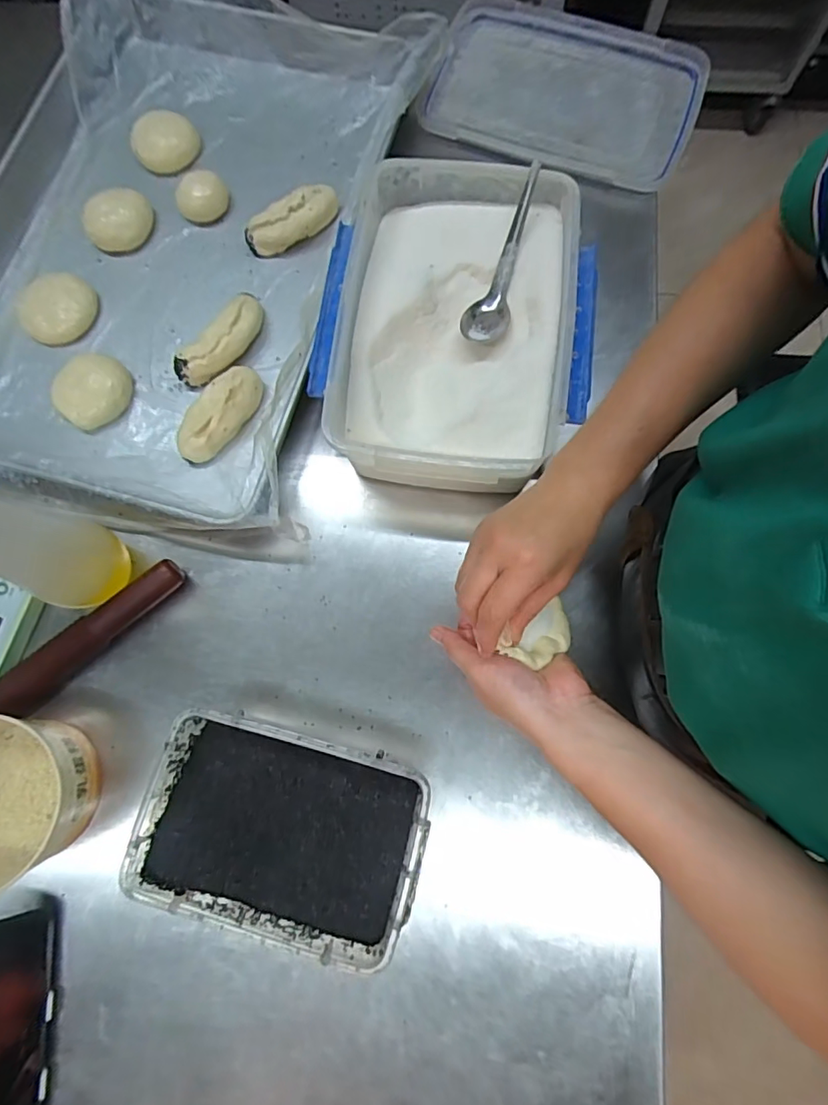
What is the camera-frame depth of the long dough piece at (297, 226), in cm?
58.0
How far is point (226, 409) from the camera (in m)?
0.514
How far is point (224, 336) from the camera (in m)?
0.534
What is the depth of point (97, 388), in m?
0.534
